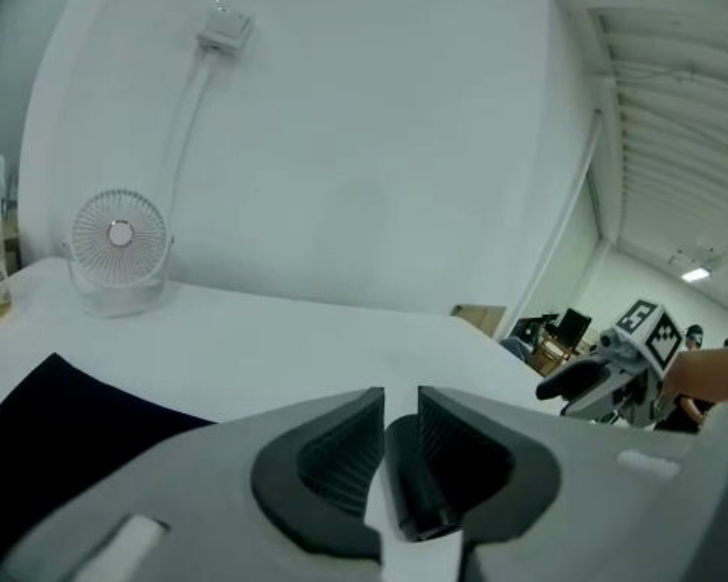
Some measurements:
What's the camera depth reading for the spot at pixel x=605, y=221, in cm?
237.0 cm
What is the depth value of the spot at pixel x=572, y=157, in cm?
98.9 cm
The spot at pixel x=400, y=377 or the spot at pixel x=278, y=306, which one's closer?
the spot at pixel x=400, y=377
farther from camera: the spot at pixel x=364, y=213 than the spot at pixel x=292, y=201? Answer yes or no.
yes
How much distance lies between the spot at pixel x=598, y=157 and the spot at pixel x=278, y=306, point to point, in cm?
289.8 cm
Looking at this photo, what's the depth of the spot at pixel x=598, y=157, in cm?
132.1 cm
